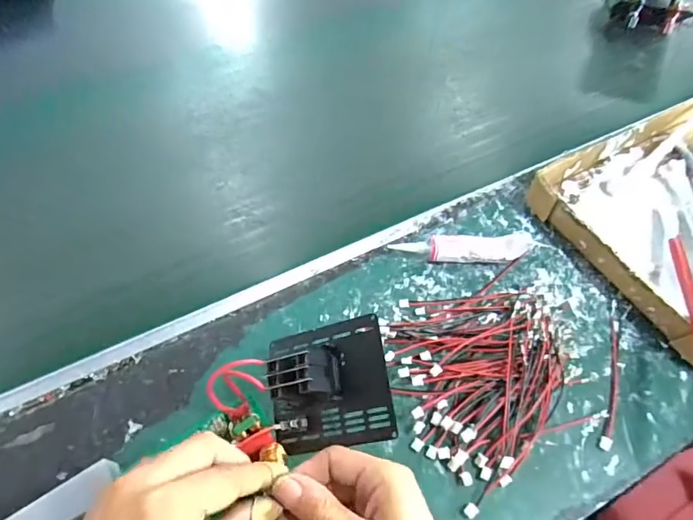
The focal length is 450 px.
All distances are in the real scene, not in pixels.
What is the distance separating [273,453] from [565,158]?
406 millimetres

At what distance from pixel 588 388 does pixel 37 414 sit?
0.45 metres

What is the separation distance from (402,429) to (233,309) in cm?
18.3

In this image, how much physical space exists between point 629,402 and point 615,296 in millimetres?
100

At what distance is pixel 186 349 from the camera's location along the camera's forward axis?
15.37 inches

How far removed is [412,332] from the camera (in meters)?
0.40

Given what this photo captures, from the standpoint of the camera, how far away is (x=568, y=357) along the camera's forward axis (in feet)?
1.24

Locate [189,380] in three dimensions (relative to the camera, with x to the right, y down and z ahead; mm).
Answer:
(-132, 102, 375)

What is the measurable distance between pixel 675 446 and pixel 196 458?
14.17 inches

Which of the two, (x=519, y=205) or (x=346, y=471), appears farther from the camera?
(x=519, y=205)

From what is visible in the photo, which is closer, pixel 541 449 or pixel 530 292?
pixel 541 449

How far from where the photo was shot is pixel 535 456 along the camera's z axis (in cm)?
34.6

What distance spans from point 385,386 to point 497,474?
11.0cm

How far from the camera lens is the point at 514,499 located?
33.0 cm

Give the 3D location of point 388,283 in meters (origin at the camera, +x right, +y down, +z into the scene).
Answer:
(0.040, 0.023, 0.429)

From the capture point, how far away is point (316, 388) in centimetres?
32.9

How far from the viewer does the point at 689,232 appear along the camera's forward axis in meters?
0.47

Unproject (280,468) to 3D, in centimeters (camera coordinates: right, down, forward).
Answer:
(-4.0, 12.5, 26.8)

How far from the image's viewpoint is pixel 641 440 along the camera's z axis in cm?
35.9

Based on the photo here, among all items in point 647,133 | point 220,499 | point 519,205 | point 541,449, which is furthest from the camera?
point 647,133

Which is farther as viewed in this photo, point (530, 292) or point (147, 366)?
point (530, 292)

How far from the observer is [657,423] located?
0.36 m

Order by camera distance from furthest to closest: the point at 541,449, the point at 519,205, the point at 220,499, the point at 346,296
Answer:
the point at 519,205, the point at 346,296, the point at 541,449, the point at 220,499
